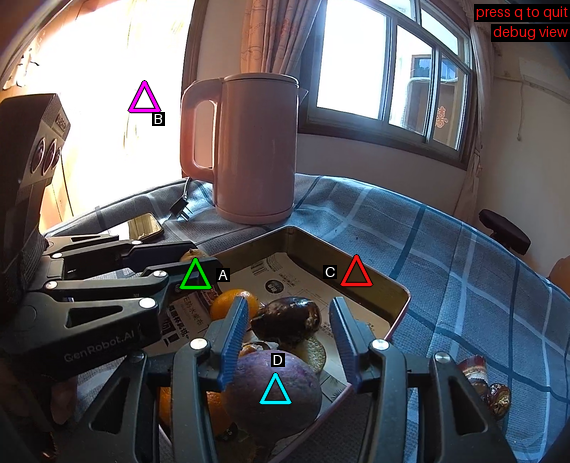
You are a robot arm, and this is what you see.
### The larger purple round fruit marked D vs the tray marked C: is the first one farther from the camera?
Nope.

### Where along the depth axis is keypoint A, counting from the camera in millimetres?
Maybe 117 millimetres.

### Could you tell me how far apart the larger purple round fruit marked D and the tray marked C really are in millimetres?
~144 millimetres

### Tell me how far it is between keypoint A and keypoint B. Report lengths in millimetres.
Looks like 1154 millimetres.

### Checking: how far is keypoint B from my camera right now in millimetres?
710 millimetres.

